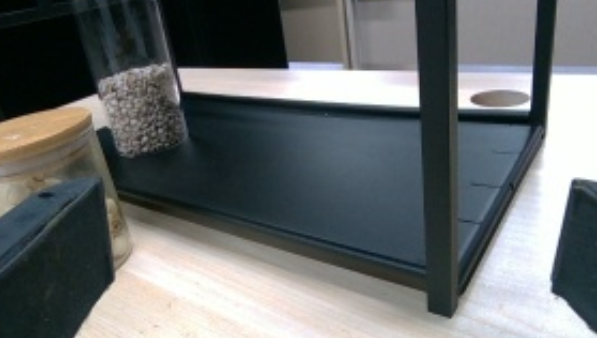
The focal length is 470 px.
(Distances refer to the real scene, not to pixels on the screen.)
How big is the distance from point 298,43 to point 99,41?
6.221 ft

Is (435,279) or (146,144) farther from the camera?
(146,144)

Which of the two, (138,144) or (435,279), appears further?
(138,144)

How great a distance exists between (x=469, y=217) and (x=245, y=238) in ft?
0.482

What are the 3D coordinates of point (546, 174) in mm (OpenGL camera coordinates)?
(185, -4, -351)

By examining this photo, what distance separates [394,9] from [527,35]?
19.78 inches

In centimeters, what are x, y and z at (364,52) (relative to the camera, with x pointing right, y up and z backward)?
(28.7, 50.8, -202.7)

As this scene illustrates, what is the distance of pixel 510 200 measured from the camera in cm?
32.0

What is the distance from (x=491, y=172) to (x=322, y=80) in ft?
1.290

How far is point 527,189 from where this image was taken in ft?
1.103

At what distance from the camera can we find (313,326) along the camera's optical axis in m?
0.239

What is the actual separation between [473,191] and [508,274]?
6.9cm

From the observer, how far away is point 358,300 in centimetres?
25.3

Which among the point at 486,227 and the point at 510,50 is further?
the point at 510,50

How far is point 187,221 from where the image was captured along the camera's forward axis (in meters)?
0.357

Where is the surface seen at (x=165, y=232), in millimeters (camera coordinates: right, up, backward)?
(-99, -47, -345)

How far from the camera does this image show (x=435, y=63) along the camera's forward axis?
18.3cm

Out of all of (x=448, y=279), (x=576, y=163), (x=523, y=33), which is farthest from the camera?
(x=523, y=33)

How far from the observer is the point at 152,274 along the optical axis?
298mm

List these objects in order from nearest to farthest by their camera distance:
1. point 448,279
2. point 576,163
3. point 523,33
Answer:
1. point 448,279
2. point 576,163
3. point 523,33

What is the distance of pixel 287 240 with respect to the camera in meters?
0.294

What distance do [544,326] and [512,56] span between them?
1.674 metres

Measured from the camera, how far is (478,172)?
334 mm
